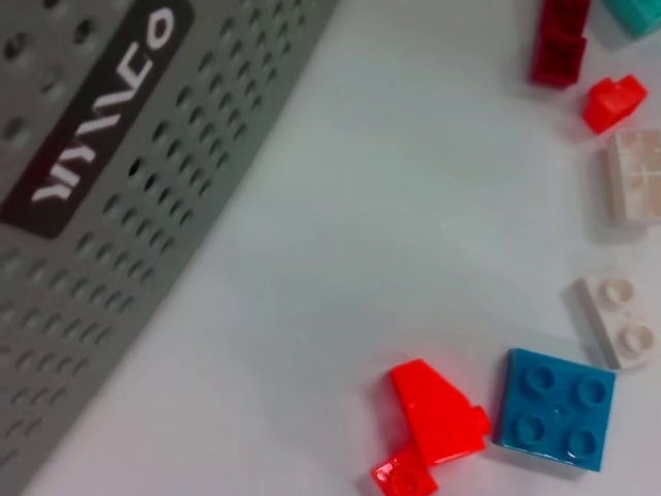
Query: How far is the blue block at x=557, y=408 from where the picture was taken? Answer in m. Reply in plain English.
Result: The z-distance from the camera to the blue block at x=557, y=408 is 0.197 metres.
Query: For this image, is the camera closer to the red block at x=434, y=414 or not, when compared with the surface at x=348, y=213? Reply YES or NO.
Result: YES.
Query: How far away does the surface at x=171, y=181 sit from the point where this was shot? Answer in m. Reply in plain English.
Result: The surface at x=171, y=181 lies at roughly 0.165 metres from the camera.
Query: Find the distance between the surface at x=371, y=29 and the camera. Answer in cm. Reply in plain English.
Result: From the lens, the surface at x=371, y=29 is about 23.9 centimetres away.
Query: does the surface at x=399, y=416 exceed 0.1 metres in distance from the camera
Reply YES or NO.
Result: YES.
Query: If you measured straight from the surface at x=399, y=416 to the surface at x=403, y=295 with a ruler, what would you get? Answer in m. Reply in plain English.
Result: A string stretched from the surface at x=399, y=416 to the surface at x=403, y=295 would measure 0.040 metres.
